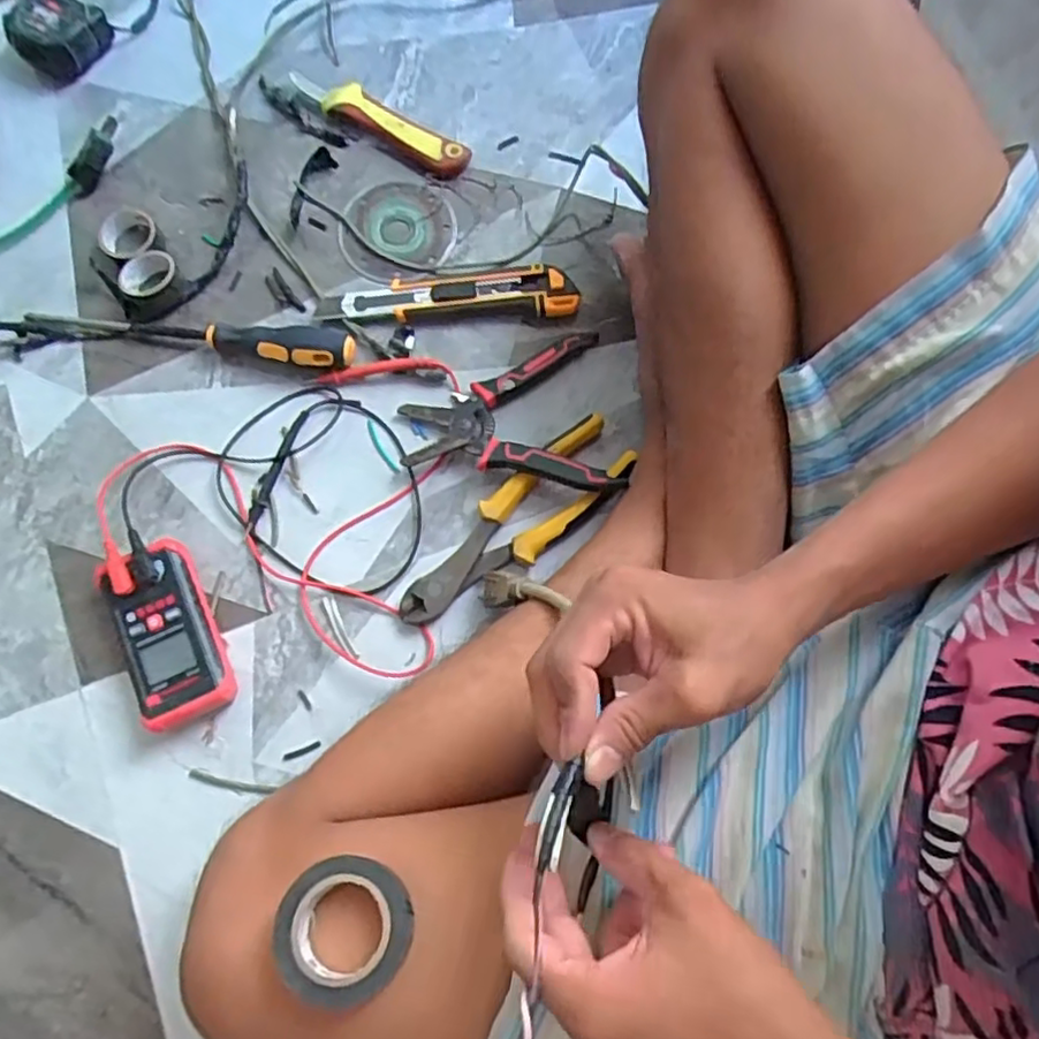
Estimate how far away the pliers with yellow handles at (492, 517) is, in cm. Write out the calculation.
Opposite edges: (400, 616), (634, 453)
Physical size parallel to the image plane ≈ 20.1 cm
Size in pixels = √((634 - 400)² + (616 - 453)²) = 285 px
Focal length ≈ 740 px
Depth = focal length × physical size / size in pixels = 740 × 20.1 / 285 = 52.2 cm
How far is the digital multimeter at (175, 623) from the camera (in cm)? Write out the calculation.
Opposite edges: (138, 539), (195, 719)
Physical size parallel to the image plane ≈ 12.8 cm
Size in pixels = √((195 - 138)² + (719 - 539)²) = 189 px
Depth = focal length × physical size / size in pixels = 740 × 12.8 / 189 = 50.1 cm
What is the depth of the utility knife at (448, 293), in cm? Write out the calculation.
Opposite edges: (318, 305), (581, 298)
Physical size parallel to the image plane ≈ 20.1 cm
Size in pixels = √((581 - 318)² + (305 - 298)²) = 263 px
Depth = focal length × physical size / size in pixels = 740 × 20.1 / 263 = 56.6 cm
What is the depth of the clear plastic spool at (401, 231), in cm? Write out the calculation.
Opposite edges: (345, 217), (456, 217)
Physical size parallel to the image plane ≈ 8.9 cm
Size in pixels = 456 - 345 = 111 px
Depth = focal length × physical size / size in pixels = 740 × 8.9 / 111 = 59.3 cm
